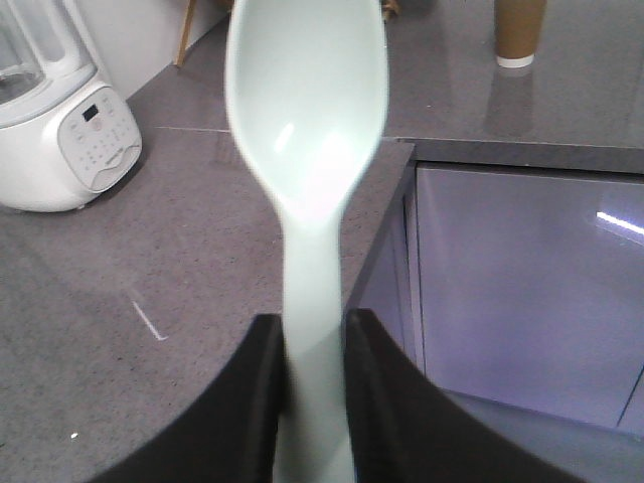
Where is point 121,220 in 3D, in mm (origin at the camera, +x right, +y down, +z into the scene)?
(-283, -1, 733)

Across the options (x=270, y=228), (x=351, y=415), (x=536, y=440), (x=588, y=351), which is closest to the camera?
(x=351, y=415)

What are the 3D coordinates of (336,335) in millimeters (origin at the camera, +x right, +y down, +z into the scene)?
(5, 25, 106)

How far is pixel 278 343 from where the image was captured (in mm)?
98

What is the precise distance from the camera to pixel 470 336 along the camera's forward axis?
1032mm

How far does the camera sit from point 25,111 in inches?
26.26

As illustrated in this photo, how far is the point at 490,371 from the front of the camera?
109.3 cm

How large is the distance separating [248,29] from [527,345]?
1.011m

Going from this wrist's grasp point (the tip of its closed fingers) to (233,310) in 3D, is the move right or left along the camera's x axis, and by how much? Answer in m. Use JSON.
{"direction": "left", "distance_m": 0.090}

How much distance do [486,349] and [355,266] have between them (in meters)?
0.601

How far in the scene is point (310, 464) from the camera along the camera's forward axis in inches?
4.07

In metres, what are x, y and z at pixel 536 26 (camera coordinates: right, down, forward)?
(0.361, -0.314, 0.805)

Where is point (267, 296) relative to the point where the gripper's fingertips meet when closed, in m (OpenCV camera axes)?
(-0.052, 0.056, 0.448)

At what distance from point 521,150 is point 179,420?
28.17 inches

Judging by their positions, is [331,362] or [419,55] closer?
[331,362]

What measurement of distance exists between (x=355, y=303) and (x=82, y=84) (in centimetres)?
51.0

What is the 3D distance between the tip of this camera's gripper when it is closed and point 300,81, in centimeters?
7.0

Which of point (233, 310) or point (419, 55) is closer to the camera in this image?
point (233, 310)

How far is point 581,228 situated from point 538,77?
0.254m

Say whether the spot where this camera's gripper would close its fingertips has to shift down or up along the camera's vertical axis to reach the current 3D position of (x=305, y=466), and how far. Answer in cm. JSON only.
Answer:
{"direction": "down", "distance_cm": 2.3}

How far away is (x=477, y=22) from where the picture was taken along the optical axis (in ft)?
3.347

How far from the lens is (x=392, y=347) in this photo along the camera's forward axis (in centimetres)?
9.4

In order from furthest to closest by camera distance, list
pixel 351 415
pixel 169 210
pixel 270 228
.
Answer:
1. pixel 169 210
2. pixel 270 228
3. pixel 351 415

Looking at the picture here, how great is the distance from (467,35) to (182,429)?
104.4cm

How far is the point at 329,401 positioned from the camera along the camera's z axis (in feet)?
0.321

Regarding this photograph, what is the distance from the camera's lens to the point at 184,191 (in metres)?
0.762
